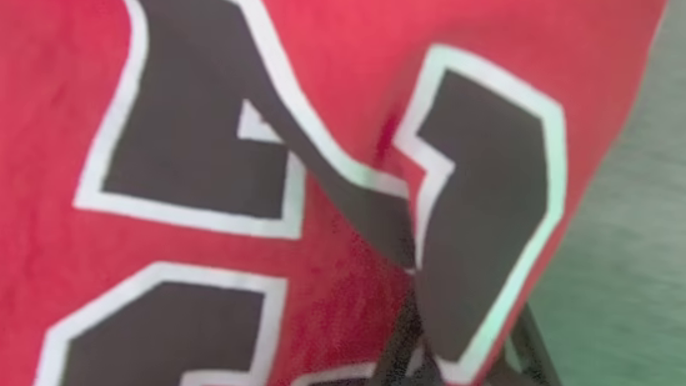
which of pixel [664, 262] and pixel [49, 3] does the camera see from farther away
pixel [49, 3]
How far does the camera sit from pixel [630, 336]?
4.2 inches
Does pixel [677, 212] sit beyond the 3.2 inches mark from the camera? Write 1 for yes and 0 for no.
1
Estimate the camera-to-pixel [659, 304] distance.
4.2 inches
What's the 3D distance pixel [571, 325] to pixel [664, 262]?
0.8 inches
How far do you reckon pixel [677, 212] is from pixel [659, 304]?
0.7 inches
